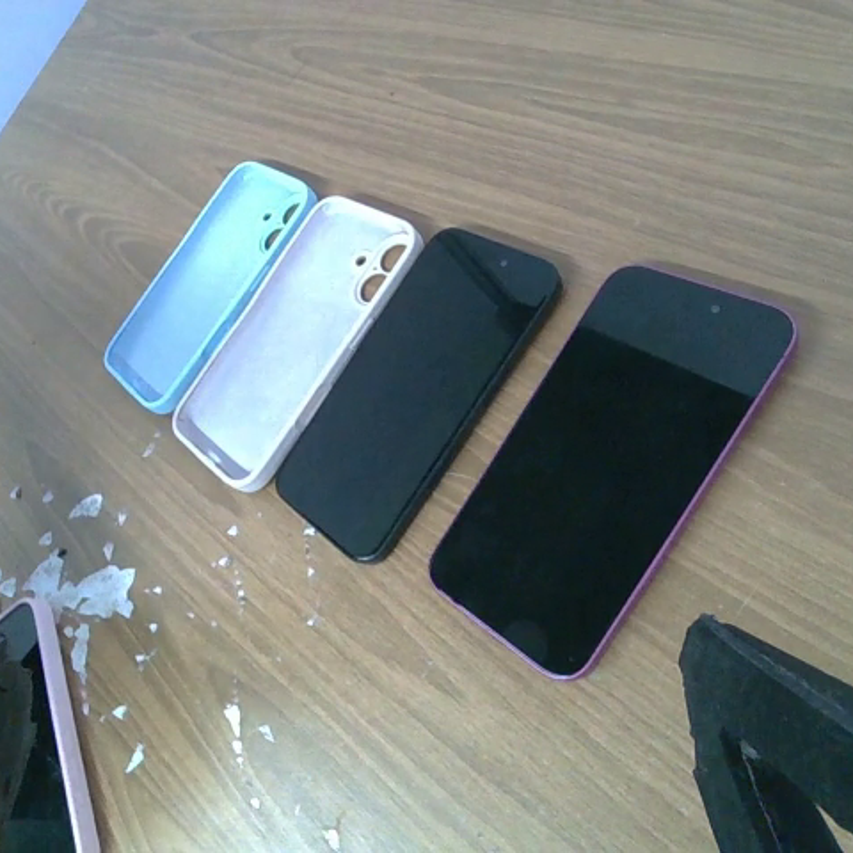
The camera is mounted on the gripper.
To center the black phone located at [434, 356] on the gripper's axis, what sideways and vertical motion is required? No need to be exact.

Go 35 millimetres right and 33 millimetres down.

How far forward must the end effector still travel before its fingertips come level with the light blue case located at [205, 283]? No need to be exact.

Still 328 millimetres.

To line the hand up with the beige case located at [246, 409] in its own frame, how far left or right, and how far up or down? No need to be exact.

Move the gripper 54 millimetres left and 75 millimetres down.

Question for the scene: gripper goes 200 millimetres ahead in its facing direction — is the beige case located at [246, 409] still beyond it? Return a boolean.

True

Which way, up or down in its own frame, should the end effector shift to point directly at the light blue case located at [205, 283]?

Move down.

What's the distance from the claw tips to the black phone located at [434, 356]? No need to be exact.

I'd put it at 217 millimetres.

